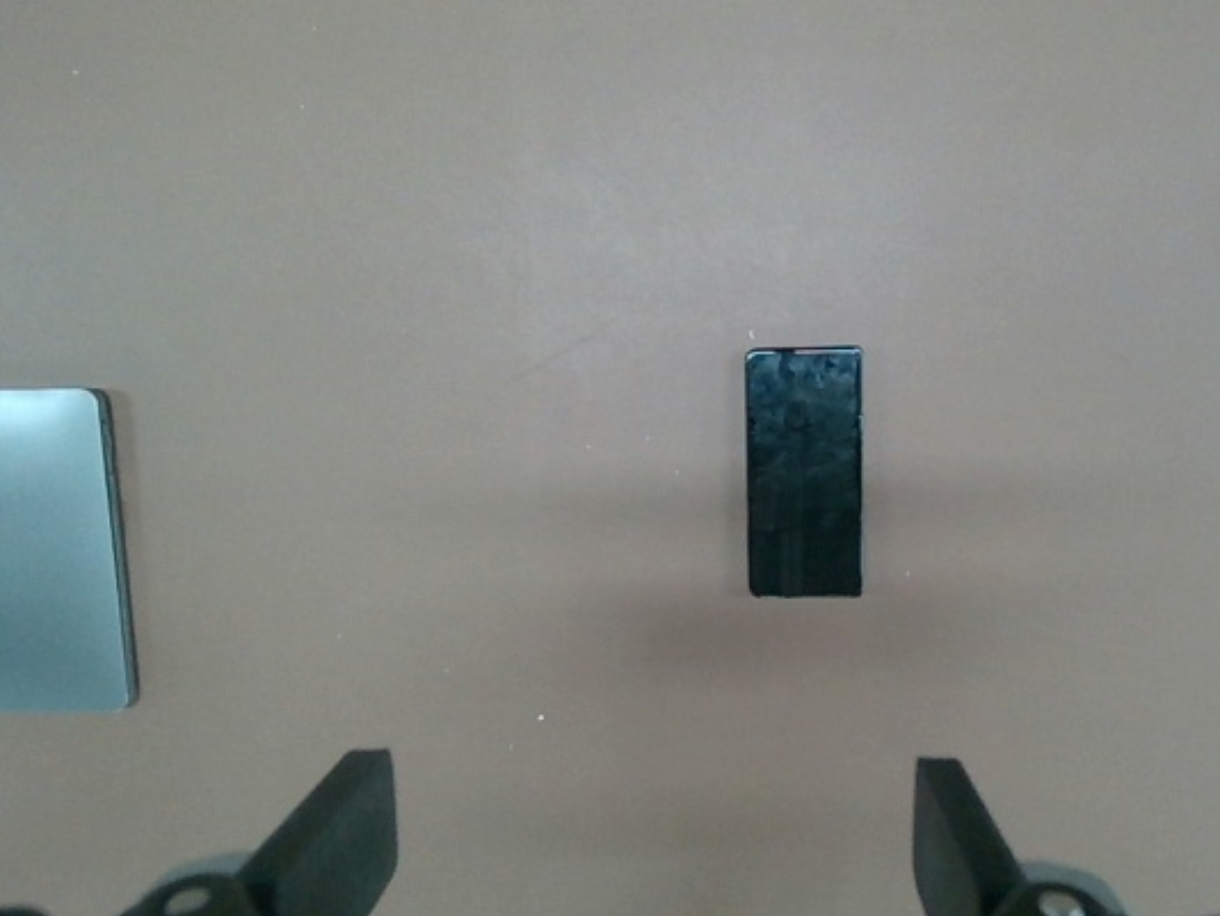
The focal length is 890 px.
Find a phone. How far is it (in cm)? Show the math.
Position in the image: (805, 469)
Edge pixels: (804, 348), (804, 595)
Span in the image = 595 − 348 = 247 px
Physical span ≈ 15.6 cm
Depth = focal length × physical span / span in the image = 890 × 15.6 / 247 = 56.2 cm
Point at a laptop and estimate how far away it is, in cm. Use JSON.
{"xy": [55, 547], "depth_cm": 56.0}
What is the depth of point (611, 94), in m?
0.53
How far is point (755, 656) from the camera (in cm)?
57.1
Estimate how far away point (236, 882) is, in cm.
11.0
